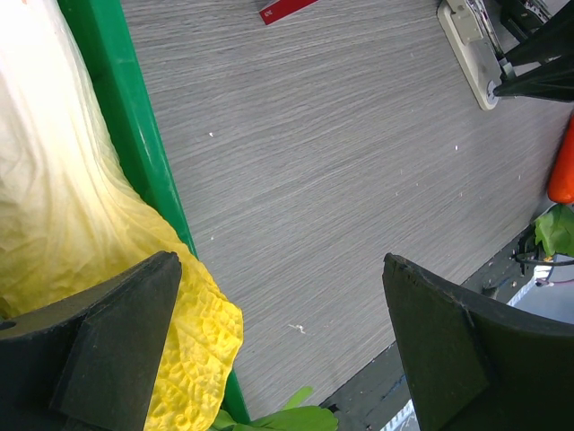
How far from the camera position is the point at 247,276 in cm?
28.0

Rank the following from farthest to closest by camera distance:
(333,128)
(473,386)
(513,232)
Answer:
1. (513,232)
2. (333,128)
3. (473,386)

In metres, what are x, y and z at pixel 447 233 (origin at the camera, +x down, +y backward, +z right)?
(0.021, -0.436, 0.199)

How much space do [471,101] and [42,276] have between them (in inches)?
17.65

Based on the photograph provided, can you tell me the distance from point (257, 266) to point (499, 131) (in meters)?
0.39

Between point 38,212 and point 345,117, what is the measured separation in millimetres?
245

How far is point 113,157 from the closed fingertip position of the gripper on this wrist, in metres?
0.09

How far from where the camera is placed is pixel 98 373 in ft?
0.28

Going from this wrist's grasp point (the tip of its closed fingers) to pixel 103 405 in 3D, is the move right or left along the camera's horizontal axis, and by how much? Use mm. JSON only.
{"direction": "left", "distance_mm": 43}

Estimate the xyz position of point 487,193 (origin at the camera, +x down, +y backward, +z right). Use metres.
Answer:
(-0.032, -0.475, 0.271)

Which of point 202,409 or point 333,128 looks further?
point 333,128

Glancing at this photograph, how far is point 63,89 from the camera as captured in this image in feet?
0.44

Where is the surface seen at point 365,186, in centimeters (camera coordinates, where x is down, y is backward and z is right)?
(-3.0, -33.7, 7.4)

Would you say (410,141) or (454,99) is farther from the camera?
(454,99)

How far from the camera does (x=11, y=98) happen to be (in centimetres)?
12.1

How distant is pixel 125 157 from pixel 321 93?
0.18m

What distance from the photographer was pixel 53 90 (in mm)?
130

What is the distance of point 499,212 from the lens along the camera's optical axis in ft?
1.66

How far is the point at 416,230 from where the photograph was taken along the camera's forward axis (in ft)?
1.30

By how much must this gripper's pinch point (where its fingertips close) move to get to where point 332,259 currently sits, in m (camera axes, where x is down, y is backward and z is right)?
(0.022, -0.181, 0.045)

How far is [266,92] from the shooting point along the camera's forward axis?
26.0cm

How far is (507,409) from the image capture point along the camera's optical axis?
7.0cm

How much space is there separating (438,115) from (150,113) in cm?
32.4

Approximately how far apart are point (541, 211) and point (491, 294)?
0.19 metres

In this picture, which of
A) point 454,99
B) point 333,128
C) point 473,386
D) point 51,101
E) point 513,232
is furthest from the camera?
point 513,232

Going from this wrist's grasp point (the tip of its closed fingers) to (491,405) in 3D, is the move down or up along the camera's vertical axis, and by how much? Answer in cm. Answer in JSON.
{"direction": "down", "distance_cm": 2.2}
